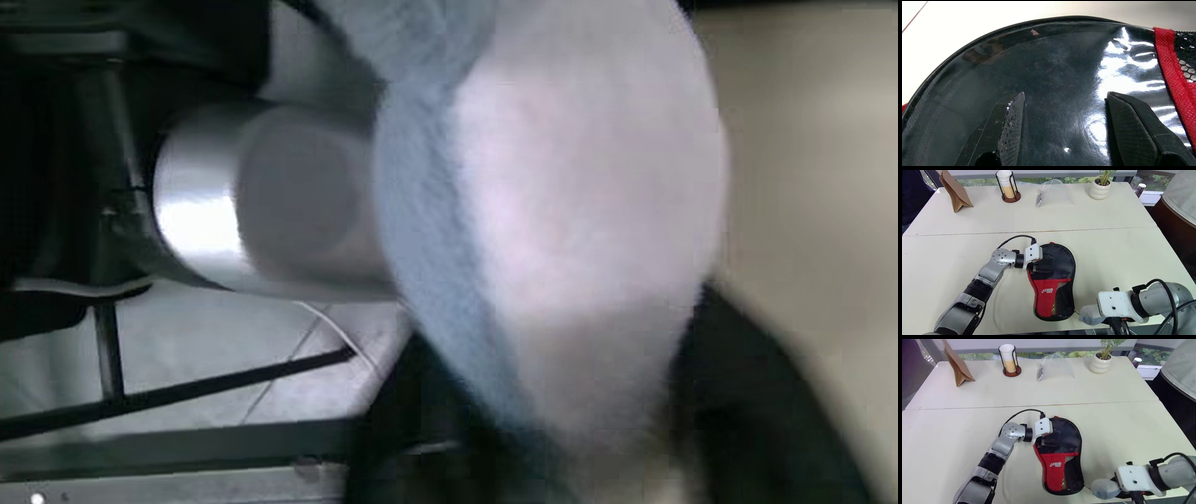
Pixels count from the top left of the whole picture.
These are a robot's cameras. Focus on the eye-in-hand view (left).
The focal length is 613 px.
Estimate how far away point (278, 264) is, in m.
0.26
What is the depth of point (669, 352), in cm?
6.6
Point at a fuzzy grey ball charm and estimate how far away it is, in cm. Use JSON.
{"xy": [541, 194], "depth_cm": 5.6}
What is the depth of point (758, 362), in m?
0.06
